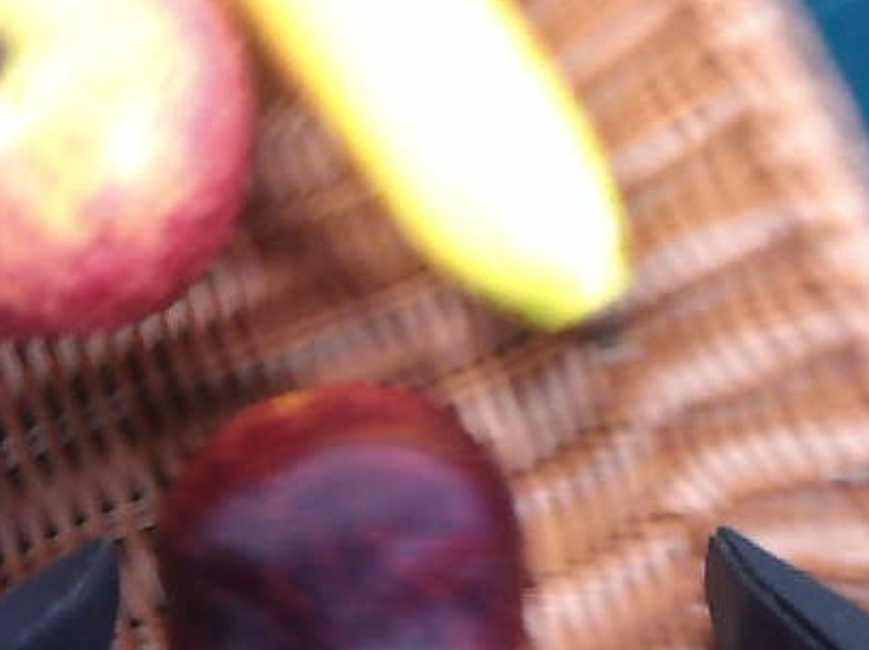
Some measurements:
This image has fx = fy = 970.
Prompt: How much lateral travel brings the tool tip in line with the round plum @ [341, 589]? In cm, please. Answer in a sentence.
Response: The horizontal offset in the image from the tool tip to the round plum @ [341, 589] is 1.1 cm to the left.

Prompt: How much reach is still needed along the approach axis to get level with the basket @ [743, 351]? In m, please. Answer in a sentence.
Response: Along the gripper's pointing direction, the basket @ [743, 351] lies ahead of the fingertips by 0.055 m.

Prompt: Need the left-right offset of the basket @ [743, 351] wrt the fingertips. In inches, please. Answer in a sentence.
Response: I need to move sideways to line up with the basket @ [743, 351], and the move is 2.2 in to the right.

